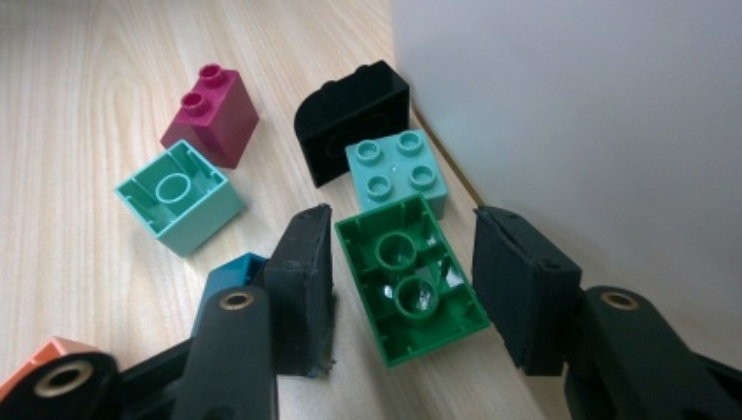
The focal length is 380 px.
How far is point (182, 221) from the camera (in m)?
0.133
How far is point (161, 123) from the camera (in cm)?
18.8
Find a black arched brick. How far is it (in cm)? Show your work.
Position in the image: (350, 119)
Opposite edges: (303, 150), (403, 80)
Apparent size = √((403 - 303)² + (150 - 80)²) = 122 px
Actual size ≈ 4.7 cm
Distance = focal length · actual size / apparent size = 380 · 4.7 / 122 = 14.6 cm
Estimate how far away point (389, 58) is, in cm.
20.0
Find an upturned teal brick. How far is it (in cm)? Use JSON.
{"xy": [179, 198], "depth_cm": 13.8}
